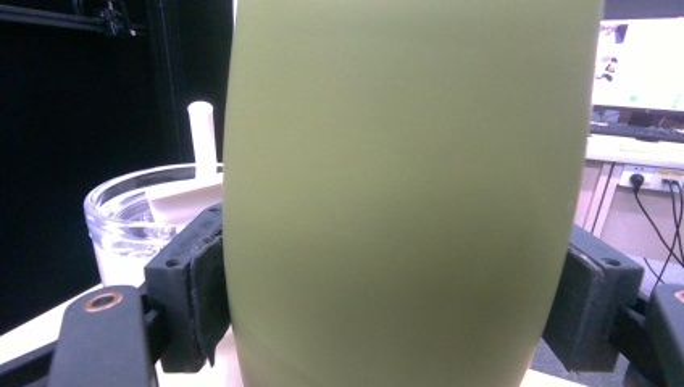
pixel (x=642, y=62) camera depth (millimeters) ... 1375
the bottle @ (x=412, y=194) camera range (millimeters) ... 48
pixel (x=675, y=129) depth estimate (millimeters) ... 1403
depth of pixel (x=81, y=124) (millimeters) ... 1137
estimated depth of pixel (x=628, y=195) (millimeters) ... 1234
